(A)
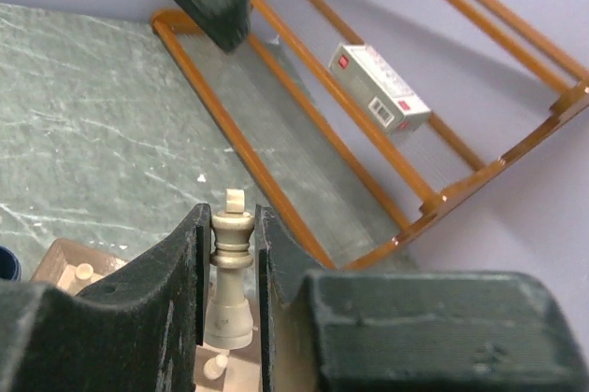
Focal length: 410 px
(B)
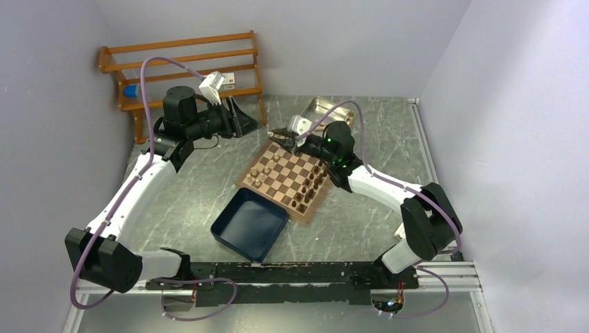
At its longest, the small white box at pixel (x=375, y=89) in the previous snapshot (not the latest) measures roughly 13 centimetres.
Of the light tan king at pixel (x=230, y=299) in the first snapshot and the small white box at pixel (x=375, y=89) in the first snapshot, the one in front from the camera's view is the light tan king.
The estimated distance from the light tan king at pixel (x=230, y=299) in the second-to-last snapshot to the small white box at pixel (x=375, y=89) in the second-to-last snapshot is 36 centimetres.
